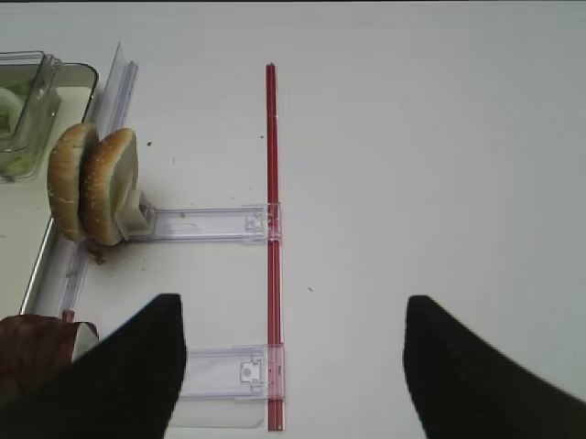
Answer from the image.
Q1. The spot at pixel 361,328 closer than the spot at pixel 484,200?
A1. yes

Q2. The spot at pixel 407,85 closer than the spot at pixel 114,403?
A2. no

Q3. The spot at pixel 226,89 closer than the spot at pixel 385,208?
A3. no

Q4. Less than 0.26 meters from the camera: is that where the spot at pixel 457,152 is?
A4. no

Q5. How long would a straight line from the spot at pixel 457,152 to the spot at pixel 407,85 be?
A5. approx. 0.109 meters

Q6. Estimate, in the real 3D scene, the distance from the spot at pixel 114,403 to the spot at pixel 226,89.
A6. approx. 0.467 meters

